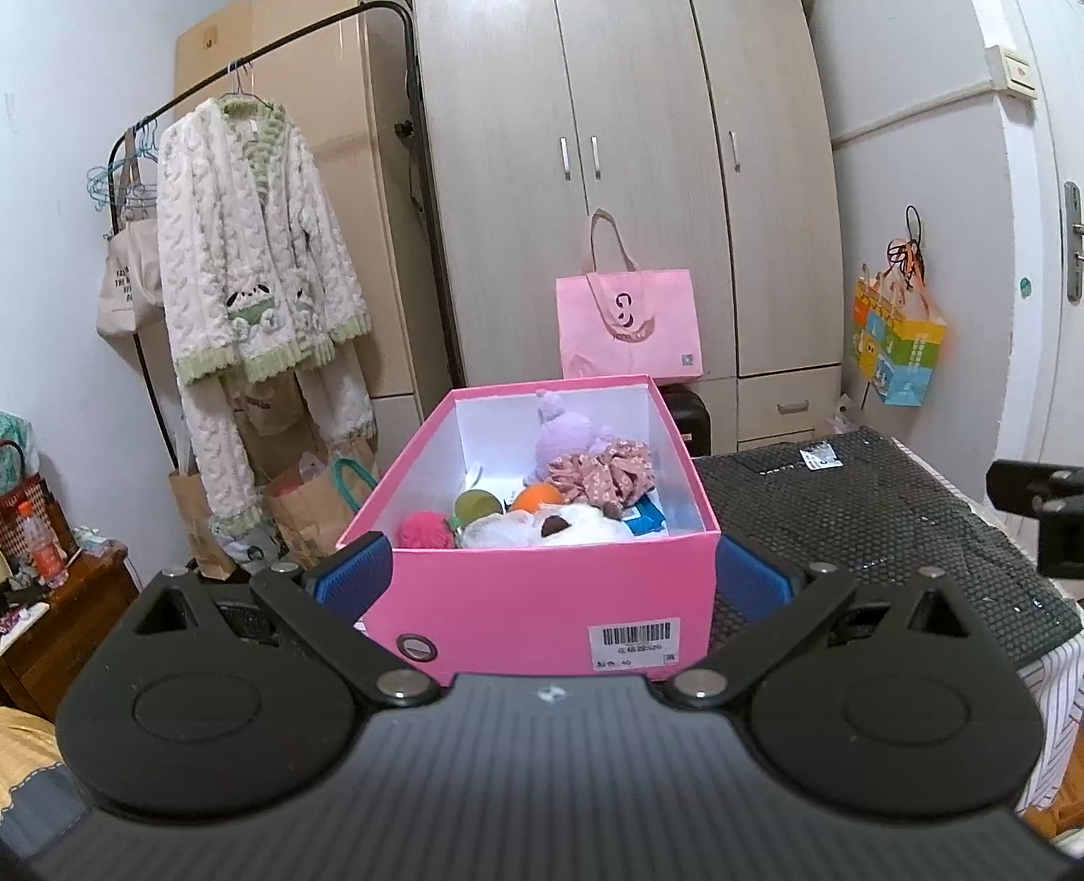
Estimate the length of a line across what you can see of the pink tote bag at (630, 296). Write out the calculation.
Real size ~ 30.7 cm
Edges: (557, 301), (692, 292)
Size in the image = sqrt((692 - 557)**2 + (301 - 292)**2) = 135 px
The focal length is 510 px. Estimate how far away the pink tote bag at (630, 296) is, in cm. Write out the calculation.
Distance from the camera = focal length * real size / size in the image = 510 * 30.7 / 135 = 116.0 cm
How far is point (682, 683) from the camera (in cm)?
6.0
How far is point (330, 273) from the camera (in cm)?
110.5
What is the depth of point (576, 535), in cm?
31.0
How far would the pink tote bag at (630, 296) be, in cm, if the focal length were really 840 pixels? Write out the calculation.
Distance from the camera = focal length * real size / size in the image = 840 * 30.7 / 135 = 191.0 cm
